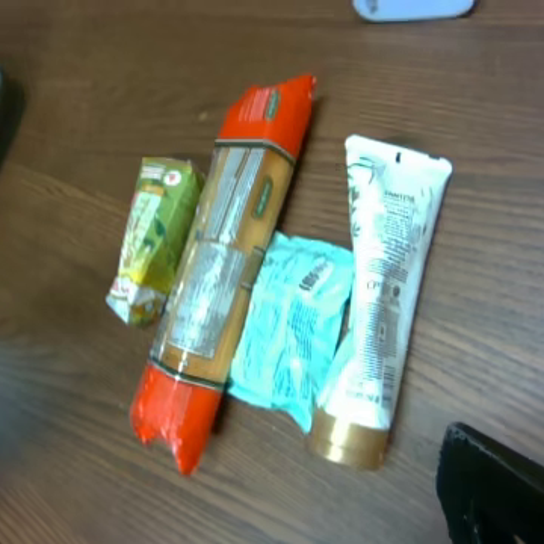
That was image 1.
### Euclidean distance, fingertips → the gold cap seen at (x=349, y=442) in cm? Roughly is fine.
22 cm.

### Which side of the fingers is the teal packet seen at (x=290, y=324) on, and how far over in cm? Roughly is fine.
Right 5 cm.

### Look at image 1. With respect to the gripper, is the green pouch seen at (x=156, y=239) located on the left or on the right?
Left.

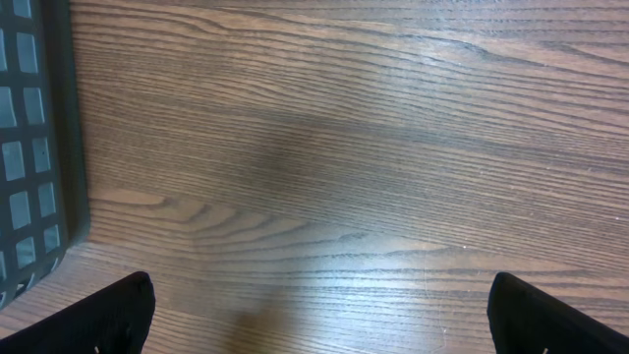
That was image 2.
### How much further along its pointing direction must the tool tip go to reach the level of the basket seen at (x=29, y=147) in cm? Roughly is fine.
15 cm.

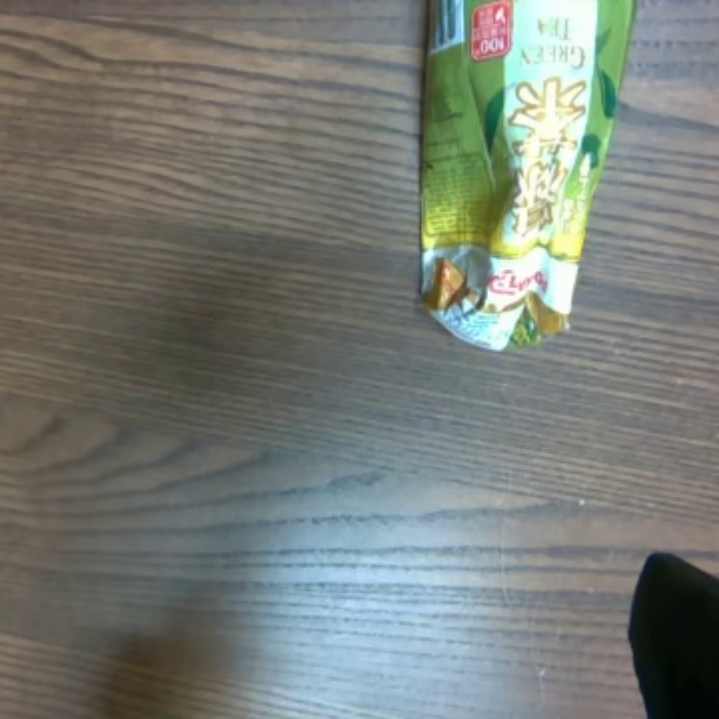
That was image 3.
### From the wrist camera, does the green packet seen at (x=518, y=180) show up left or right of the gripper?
Right.

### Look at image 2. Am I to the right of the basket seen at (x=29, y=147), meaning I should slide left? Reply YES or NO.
YES.

